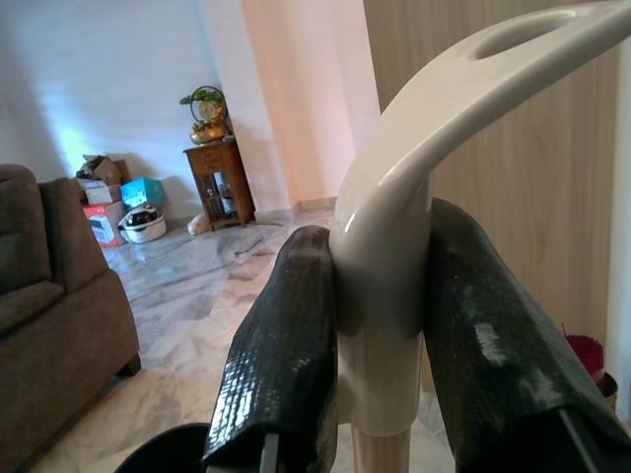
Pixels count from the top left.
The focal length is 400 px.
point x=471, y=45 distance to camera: 71 mm
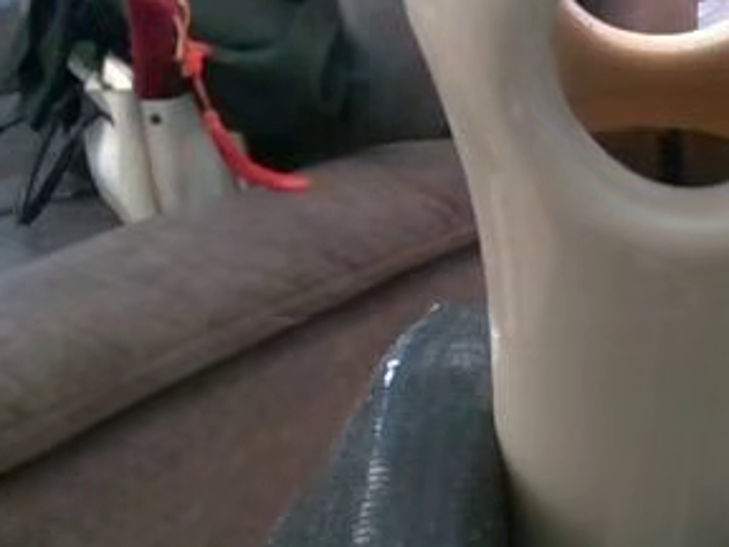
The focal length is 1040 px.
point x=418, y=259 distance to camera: 872 mm
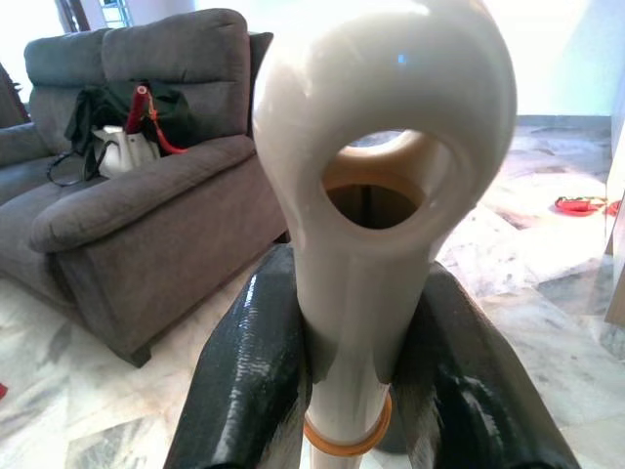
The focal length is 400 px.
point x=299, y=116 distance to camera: 59 mm
